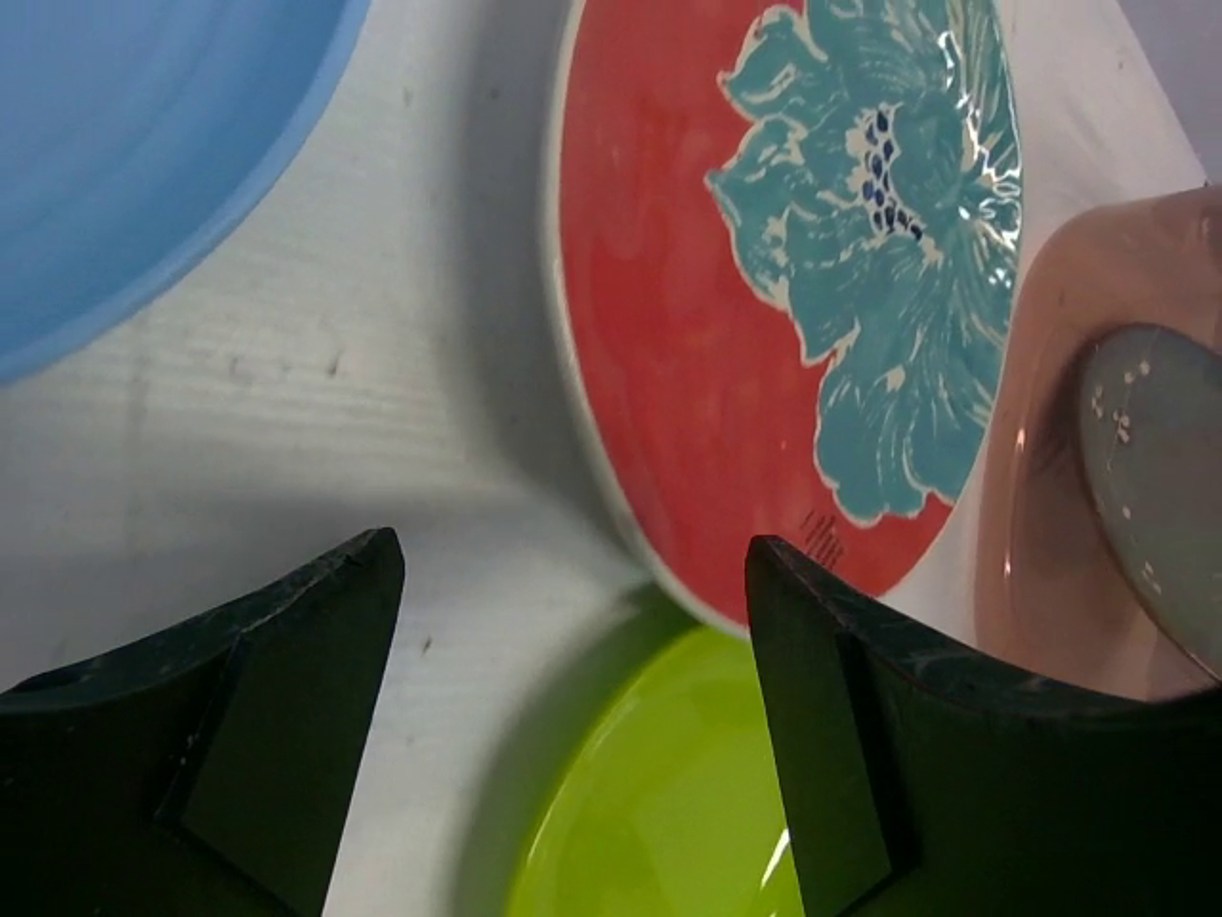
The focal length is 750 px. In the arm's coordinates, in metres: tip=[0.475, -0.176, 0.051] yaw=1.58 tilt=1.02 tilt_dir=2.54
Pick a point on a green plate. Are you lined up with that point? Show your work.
Green plate: pixel (663, 820)
Where the gripper would land, going straight down: (489, 530)
Offset right in the picture ≈ 0.056 m
Offset up in the picture ≈ -0.094 m
Picture right, in the arm's axes = (cos(yaw), sin(yaw)) = (cos(1.58), sin(1.58)) = (-0.009, 1.000)
Picture up, in the arm's axes = (-sin(yaw), cos(yaw)) = (-1.000, -0.009)
Move = offset right × picture right + offset up × picture up = 0.056 × (-0.009, 1.000) + (-0.094) × (-1.000, -0.009) = (0.093, 0.057) m
Goal = tip + move = (0.475, -0.176) + (0.093, 0.057) = (0.568, -0.119) m
Distance to move = √(0.093² + 0.057²) = 0.109 m
Lined up (within 0.02 m)? 0.109 ≥ 0.02, so no
